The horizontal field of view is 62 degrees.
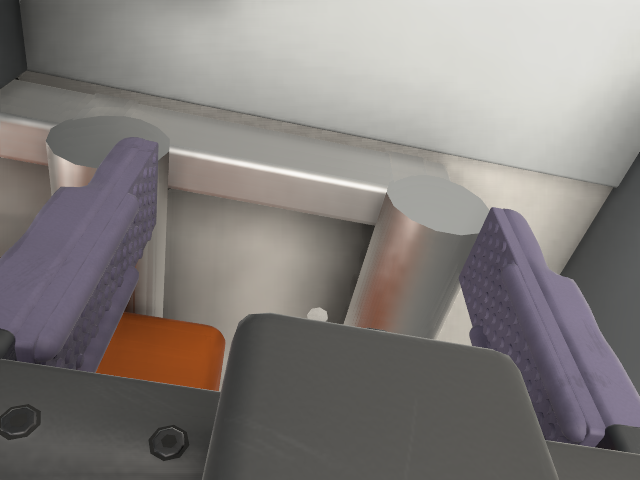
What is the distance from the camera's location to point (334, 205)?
22.1cm

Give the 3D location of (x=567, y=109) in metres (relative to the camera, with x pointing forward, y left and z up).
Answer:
(0.226, -0.105, 0.055)

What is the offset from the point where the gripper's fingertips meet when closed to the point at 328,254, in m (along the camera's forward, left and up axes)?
(0.122, -0.004, -0.015)

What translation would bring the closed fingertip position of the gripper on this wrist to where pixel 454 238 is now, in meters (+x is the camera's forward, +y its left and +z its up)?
(0.041, -0.050, -0.007)

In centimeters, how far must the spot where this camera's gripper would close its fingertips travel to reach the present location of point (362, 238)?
11.8

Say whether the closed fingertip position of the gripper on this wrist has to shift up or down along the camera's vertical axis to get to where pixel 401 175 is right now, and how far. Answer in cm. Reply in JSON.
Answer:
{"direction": "up", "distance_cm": 2.0}

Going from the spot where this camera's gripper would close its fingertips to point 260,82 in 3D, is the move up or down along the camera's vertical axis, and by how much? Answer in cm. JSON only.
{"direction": "up", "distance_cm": 5.8}

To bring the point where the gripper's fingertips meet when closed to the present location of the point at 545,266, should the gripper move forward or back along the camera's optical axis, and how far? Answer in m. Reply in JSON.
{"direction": "back", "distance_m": 0.024}

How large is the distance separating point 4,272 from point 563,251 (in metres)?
0.256

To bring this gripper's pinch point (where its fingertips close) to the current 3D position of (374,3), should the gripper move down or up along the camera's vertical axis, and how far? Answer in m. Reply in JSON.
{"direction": "up", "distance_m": 0.083}

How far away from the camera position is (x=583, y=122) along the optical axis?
23.0 centimetres

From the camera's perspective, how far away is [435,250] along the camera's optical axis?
20.3 centimetres

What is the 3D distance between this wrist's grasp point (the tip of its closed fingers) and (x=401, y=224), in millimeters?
56

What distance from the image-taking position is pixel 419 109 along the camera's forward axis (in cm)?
22.8

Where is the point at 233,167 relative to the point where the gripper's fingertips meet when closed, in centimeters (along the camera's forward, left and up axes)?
(5.3, 3.4, 2.1)

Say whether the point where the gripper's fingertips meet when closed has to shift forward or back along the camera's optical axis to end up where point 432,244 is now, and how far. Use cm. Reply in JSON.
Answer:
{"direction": "forward", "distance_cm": 4.3}

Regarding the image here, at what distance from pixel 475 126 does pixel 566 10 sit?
5.4cm

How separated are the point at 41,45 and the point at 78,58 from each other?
0.048 feet

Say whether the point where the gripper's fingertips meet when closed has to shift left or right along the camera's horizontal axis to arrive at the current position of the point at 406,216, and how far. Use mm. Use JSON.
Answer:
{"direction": "right", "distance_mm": 33}

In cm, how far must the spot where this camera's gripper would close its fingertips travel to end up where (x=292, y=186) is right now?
6.1
